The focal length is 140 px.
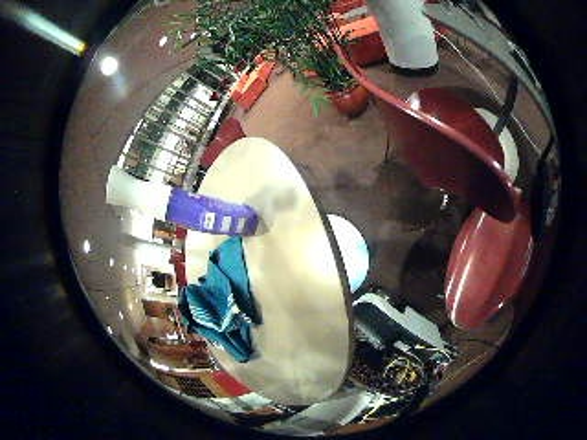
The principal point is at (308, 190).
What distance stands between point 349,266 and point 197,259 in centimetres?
80.5

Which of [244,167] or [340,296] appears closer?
[340,296]

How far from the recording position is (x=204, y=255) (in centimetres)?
35.6

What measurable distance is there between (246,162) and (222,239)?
20.7 cm

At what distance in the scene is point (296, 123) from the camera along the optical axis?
173.0 centimetres

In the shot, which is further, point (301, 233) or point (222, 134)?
point (222, 134)

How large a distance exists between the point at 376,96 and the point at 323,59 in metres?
0.821

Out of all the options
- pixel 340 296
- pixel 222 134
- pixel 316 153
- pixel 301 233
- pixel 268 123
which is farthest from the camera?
pixel 268 123

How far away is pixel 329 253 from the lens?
14.1 centimetres

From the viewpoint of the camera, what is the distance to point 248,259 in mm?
217

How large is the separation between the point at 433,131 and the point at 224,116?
6.441m

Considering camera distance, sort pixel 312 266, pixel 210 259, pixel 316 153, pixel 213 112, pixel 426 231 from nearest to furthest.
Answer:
pixel 312 266
pixel 210 259
pixel 426 231
pixel 316 153
pixel 213 112

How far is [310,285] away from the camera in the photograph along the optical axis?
5.49 inches

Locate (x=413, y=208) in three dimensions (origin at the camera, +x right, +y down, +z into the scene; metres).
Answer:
(0.620, 0.152, 0.723)

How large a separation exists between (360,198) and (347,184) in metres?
0.158

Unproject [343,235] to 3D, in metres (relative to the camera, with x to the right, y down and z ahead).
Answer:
(0.200, 0.335, 0.842)

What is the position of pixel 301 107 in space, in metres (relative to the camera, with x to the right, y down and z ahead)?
(-0.158, -1.082, 1.801)

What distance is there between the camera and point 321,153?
1.299 meters

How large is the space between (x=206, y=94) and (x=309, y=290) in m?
7.226

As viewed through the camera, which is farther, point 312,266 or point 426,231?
point 426,231

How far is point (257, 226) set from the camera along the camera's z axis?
0.227 m

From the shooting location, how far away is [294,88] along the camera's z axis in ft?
7.191

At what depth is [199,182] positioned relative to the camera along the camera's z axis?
3.682 metres
